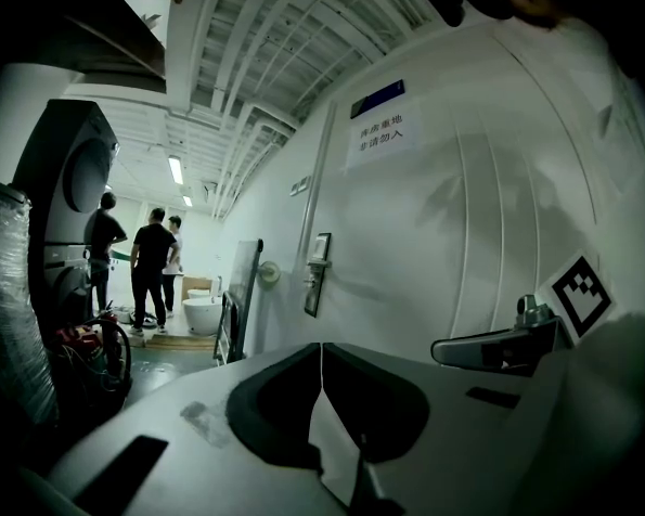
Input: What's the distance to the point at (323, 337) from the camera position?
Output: I'd say 55.6 centimetres.
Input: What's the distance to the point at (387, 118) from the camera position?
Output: I'd say 49.9 centimetres.
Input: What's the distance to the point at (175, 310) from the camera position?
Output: I'd say 228.6 centimetres.
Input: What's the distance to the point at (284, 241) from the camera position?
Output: I'd say 100.3 centimetres.
